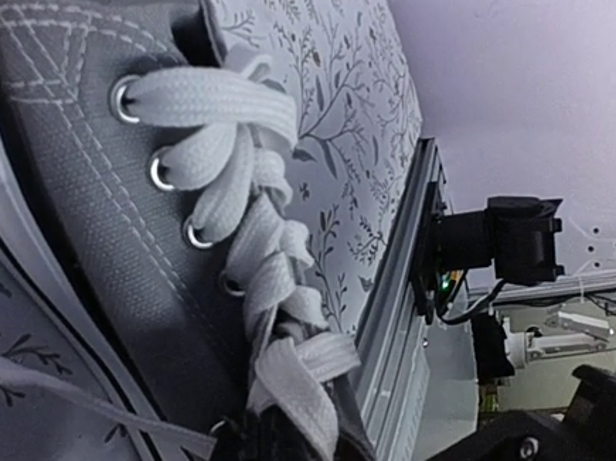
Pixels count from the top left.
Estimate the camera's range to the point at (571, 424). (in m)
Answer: About 0.130 m
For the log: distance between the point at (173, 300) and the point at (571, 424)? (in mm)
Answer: About 125 mm
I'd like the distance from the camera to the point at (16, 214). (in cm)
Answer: About 8.1 cm
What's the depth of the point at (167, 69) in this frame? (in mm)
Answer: About 84 mm
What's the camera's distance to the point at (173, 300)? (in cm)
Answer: About 9.5 cm
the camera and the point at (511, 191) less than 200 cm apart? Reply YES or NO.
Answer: YES
